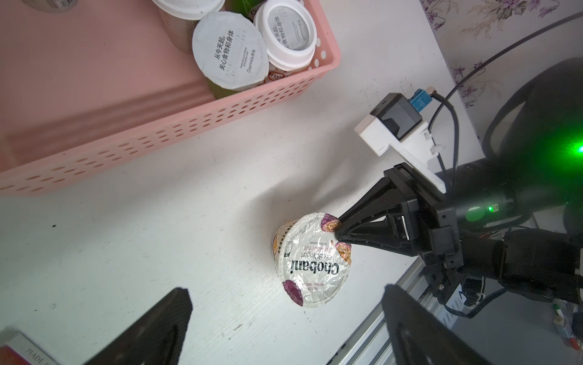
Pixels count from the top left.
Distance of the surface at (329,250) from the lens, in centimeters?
Roughly 21.9 cm
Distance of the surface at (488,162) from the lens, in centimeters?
Roughly 20.7 cm
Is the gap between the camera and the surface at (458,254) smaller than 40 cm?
Yes
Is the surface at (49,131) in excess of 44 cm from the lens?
No
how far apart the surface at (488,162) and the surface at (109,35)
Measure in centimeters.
Roughly 41.8 cm
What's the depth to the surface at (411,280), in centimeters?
Roughly 35.0 cm
